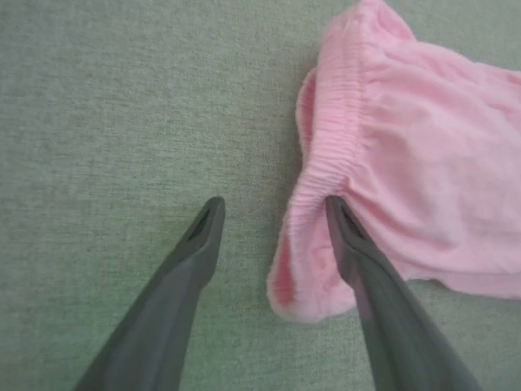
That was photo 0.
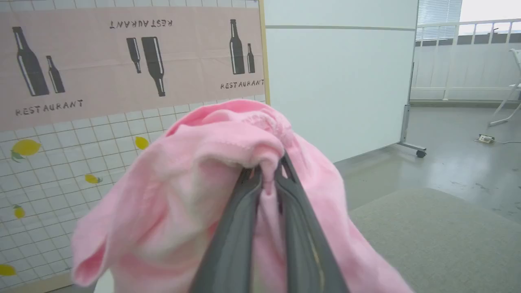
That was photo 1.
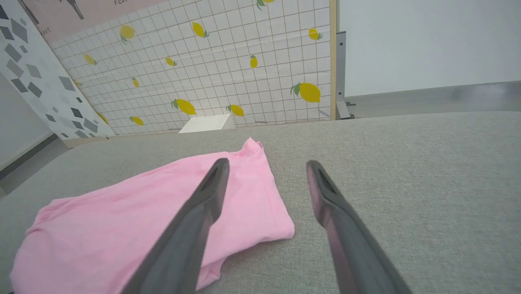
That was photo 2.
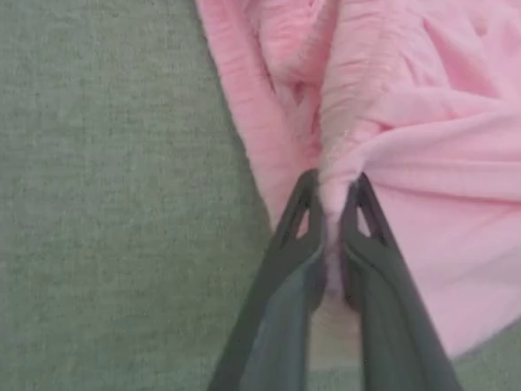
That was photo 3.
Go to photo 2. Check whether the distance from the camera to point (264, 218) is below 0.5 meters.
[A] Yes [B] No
A
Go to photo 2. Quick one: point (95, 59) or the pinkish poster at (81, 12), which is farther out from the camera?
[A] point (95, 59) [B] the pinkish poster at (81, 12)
A
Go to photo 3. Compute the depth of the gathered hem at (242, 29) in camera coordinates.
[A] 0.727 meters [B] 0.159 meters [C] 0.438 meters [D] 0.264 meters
B
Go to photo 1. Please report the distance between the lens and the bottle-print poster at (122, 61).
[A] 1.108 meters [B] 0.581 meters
B
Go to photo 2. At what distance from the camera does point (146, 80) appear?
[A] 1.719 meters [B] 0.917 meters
B
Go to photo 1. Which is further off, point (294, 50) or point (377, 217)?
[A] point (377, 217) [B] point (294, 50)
B
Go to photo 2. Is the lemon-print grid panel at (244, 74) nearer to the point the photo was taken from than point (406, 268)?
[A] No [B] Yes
A
